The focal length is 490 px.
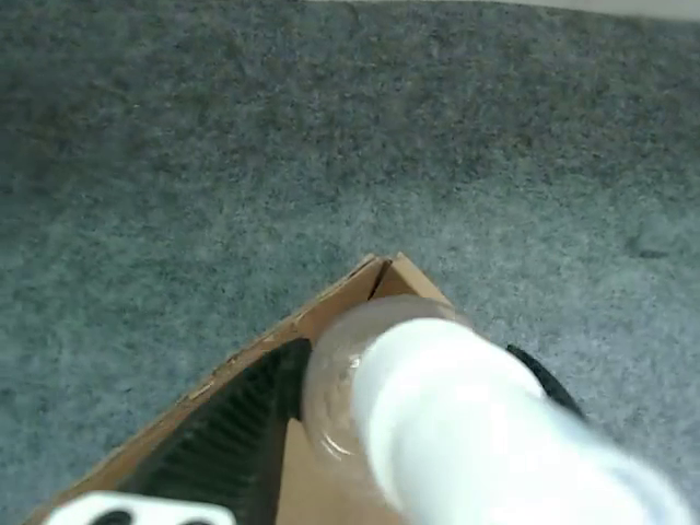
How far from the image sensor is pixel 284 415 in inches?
4.08

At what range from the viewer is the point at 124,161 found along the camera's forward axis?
0.644 ft

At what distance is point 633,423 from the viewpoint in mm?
185

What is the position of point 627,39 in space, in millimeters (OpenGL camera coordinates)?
(134, 113, -251)

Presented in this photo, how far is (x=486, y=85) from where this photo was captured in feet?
0.75

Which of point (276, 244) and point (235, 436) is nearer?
point (235, 436)

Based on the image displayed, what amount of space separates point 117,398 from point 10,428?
0.111 ft

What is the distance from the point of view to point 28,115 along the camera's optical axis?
0.650 feet

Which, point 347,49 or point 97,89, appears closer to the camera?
point 97,89

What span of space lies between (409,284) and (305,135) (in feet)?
0.31

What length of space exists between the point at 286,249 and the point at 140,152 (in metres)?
0.07

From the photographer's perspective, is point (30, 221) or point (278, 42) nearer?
point (30, 221)

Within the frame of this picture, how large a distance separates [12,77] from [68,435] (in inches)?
5.82

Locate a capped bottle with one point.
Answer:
(338, 382)

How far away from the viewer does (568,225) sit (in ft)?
0.69

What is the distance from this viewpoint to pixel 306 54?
224mm

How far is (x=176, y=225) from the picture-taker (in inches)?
7.48

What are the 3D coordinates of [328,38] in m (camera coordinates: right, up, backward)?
(-0.016, 0.104, -0.228)
